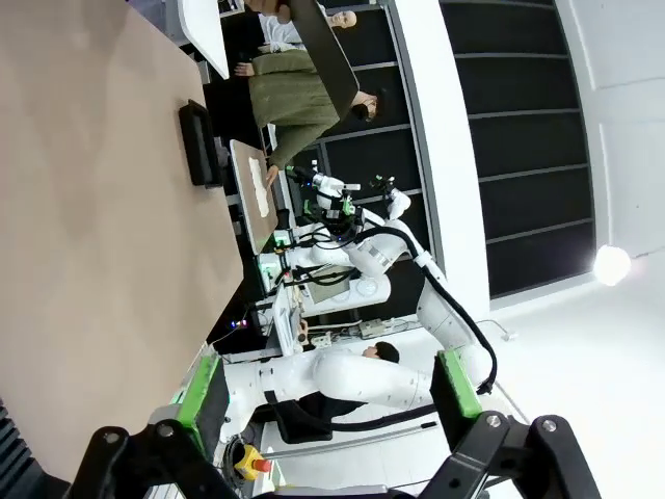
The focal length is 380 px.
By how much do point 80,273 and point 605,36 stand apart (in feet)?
20.376

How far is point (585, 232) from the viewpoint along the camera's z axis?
16.943 ft

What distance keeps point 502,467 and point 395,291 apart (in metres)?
5.154

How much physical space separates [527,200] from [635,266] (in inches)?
84.00

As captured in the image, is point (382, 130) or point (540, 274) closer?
point (382, 130)

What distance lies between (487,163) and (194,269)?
497.8 cm

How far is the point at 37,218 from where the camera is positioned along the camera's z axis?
25.3 cm

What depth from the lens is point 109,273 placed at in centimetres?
36.3

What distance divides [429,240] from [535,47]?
11.361ft

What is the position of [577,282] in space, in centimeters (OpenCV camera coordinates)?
(396.0, 43.6, 518.5)

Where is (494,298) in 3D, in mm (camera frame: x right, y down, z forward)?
(2391, 644, 5188)

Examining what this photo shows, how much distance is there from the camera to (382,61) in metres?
4.454

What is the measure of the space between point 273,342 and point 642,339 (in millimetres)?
4334

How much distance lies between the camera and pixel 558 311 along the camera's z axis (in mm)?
4609

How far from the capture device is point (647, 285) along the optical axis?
4.206 metres

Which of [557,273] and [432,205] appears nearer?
[432,205]

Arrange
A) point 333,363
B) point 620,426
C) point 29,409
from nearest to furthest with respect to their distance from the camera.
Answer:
point 29,409
point 333,363
point 620,426

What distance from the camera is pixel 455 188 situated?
15.315 feet

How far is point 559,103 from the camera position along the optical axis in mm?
4711

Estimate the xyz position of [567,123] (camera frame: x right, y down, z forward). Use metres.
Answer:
(3.647, -2.040, 4.780)

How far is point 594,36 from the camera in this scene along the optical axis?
3893mm

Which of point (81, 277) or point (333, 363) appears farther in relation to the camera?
point (333, 363)

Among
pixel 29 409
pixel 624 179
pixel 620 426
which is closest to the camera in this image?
pixel 29 409
